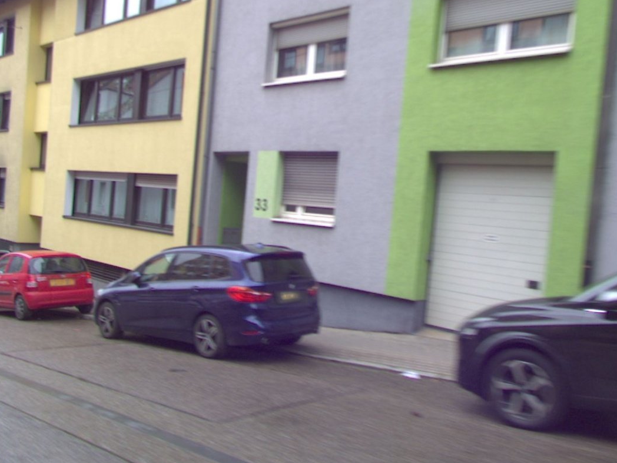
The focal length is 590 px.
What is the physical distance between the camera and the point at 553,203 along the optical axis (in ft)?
27.9

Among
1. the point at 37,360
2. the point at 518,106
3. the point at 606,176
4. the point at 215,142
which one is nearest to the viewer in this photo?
the point at 606,176

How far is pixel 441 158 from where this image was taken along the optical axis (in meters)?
9.75

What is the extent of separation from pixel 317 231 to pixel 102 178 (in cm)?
979

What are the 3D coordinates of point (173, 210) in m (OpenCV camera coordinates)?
(-3.52, -0.54, 15.55)

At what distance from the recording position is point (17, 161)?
21.2 metres

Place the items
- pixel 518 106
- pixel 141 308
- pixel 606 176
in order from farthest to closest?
pixel 141 308 → pixel 518 106 → pixel 606 176

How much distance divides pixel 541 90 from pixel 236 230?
8061mm

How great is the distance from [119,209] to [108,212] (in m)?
0.41

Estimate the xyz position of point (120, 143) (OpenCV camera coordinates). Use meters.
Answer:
(-5.12, -2.33, 16.25)

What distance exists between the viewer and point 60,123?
18.9 metres

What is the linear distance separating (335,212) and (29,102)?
15033 millimetres

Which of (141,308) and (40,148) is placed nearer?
(141,308)

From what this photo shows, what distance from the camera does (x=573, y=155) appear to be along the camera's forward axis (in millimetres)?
7998

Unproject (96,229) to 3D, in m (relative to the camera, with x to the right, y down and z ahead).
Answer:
(-6.09, -0.05, 17.09)

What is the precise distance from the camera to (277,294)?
27.2 feet

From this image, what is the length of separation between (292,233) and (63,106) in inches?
432

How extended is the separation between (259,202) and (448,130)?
4.56m

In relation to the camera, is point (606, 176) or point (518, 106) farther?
point (518, 106)

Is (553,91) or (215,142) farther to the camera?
(215,142)

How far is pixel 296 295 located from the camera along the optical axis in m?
8.52

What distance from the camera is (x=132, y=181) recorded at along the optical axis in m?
16.3

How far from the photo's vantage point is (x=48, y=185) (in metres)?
19.4
